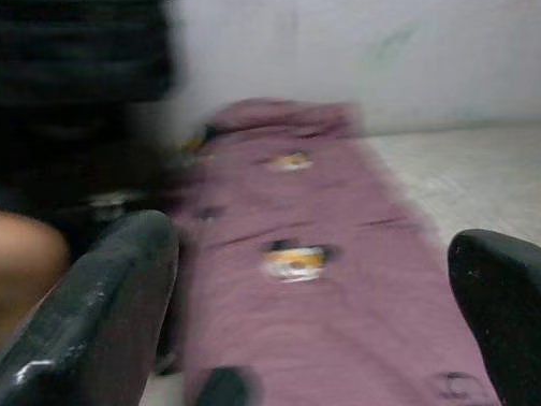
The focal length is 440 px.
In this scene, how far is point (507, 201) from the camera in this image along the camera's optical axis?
0.99 m

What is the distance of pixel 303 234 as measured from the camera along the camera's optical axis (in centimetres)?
86.8

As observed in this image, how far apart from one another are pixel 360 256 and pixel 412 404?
1.048ft

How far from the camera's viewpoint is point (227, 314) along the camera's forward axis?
677 mm

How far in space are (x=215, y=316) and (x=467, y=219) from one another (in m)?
0.58

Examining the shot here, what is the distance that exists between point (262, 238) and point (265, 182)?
0.26 metres

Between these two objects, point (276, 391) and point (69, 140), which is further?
point (69, 140)

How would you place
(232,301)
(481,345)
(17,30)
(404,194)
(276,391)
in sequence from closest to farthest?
(481,345) < (276,391) < (232,301) < (17,30) < (404,194)

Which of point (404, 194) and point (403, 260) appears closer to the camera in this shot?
point (403, 260)

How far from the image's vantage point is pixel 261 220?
92.6 centimetres

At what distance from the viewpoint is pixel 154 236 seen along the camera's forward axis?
0.09m

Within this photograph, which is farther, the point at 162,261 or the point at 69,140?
the point at 69,140

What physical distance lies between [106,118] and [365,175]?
62.2cm

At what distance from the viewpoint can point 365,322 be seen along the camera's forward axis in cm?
63.0

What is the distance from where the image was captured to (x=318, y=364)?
566 millimetres

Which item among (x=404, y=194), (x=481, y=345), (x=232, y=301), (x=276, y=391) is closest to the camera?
(x=481, y=345)

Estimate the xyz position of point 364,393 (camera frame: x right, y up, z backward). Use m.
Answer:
(0.113, -0.230, -0.518)

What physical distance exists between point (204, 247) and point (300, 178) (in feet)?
1.10

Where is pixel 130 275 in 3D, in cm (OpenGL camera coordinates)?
(-2.3, -1.2, -7.3)

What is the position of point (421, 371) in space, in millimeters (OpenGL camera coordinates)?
(189, -212, -538)

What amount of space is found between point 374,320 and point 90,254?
607 millimetres

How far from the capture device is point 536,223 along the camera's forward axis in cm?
88.9

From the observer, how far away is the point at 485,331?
0.281ft
